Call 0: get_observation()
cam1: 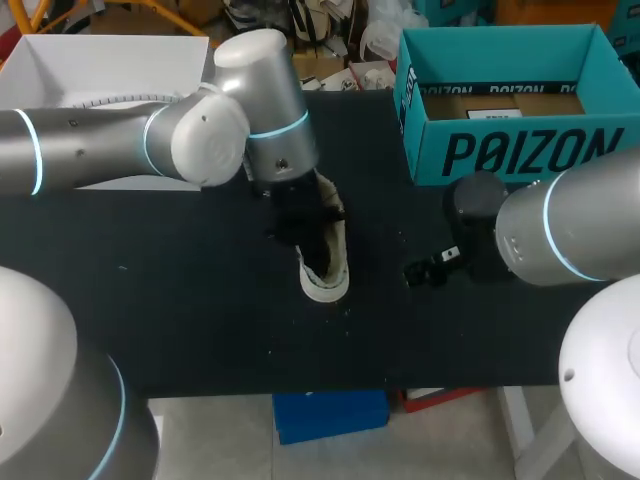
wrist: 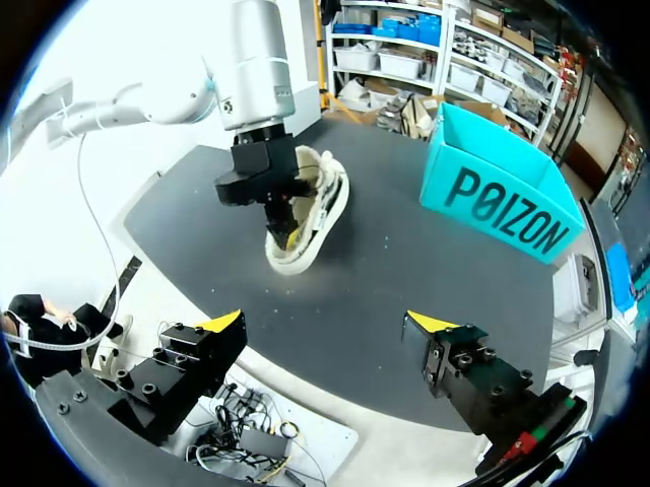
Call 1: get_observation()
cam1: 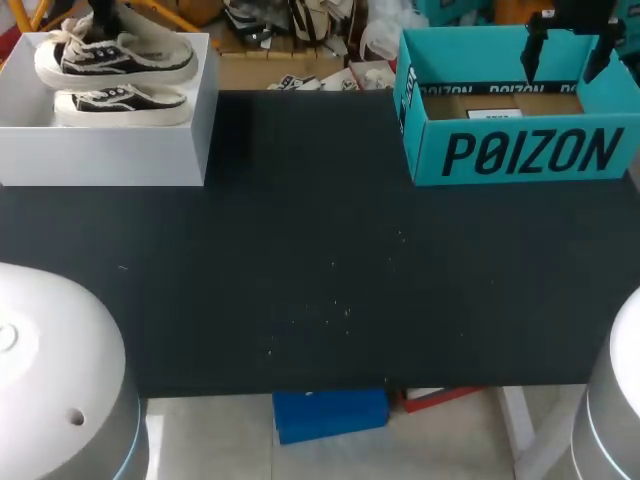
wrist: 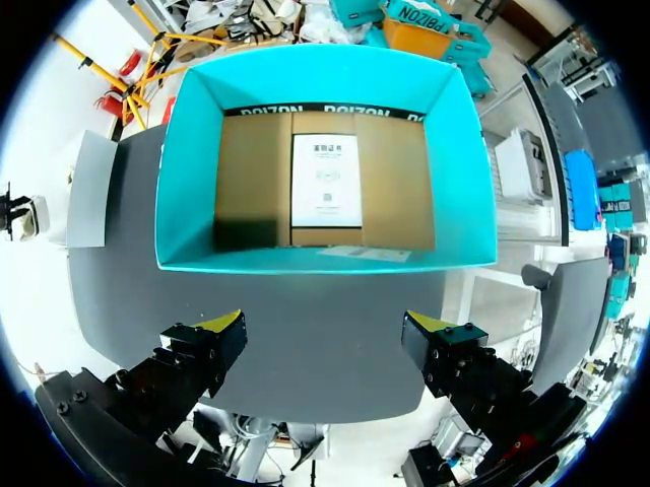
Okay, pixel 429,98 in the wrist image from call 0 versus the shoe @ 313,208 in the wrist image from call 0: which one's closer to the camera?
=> the shoe @ 313,208 in the wrist image from call 0
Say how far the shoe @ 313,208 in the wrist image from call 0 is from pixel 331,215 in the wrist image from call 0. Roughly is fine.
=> approx. 4 cm
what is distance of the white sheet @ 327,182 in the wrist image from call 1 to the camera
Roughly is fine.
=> approx. 35 cm
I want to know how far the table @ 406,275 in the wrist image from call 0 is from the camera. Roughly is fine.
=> approx. 34 cm
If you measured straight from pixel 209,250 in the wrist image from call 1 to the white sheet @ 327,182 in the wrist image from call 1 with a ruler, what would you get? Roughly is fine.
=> approx. 23 cm
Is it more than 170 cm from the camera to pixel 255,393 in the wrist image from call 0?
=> nope
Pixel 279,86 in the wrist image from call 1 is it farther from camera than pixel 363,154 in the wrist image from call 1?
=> nope
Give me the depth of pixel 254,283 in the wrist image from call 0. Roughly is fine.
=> approx. 34 cm
